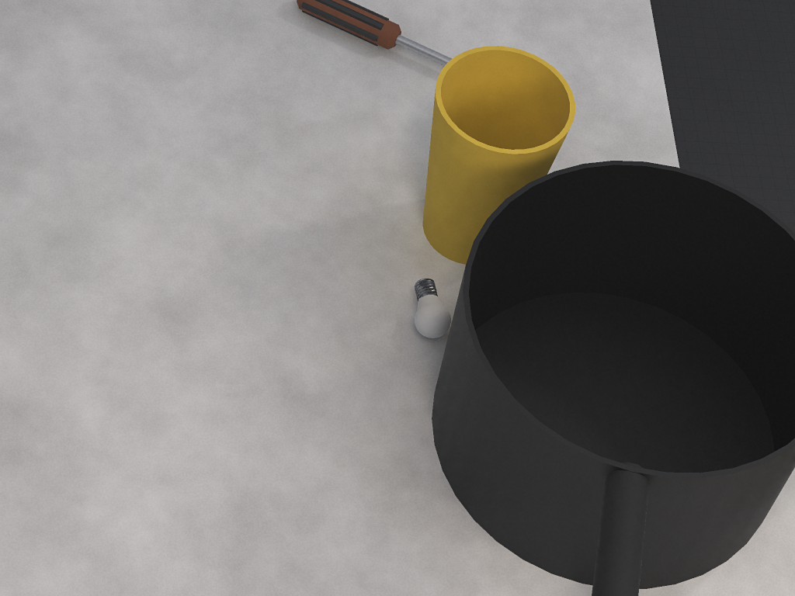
**Where along the depth axis is the bulb at pixel (x=430, y=310), counting from the camera? Round it. Tell me briefly.**
The depth is 1.3 m.

**how far away is the surface at (x=457, y=70) from the camera in this shot
Round it. Tell me briefly.**
Maybe 1.3 m.

**If I'm looking through this camera, how far away is the pot at pixel (x=623, y=371)? Round it. Tell me briefly.**
Maybe 1.3 m.

**how far apart the screwdriver at pixel (x=366, y=25) and the bulb at pixel (x=430, y=310)
Round it. Tell me briefly.**
Around 0.2 m.

**If I'm looking through this camera, how far away is the cup at pixel (x=496, y=116)? Round it. Tell me briefly.**
Depth: 1.3 m.

**Quick one: the surface at (x=137, y=470) or the screwdriver at pixel (x=366, y=25), which is farther out from the camera? Tell me briefly.**
The screwdriver at pixel (x=366, y=25), by depth.

**Depth to the surface at (x=757, y=522), please. Round it. Tell me briefly.**
1.3 m from the camera.

**How far is the surface at (x=723, y=526) from me, looking through this camera? Round it. Tell me briefly.**
That's 1.2 m.

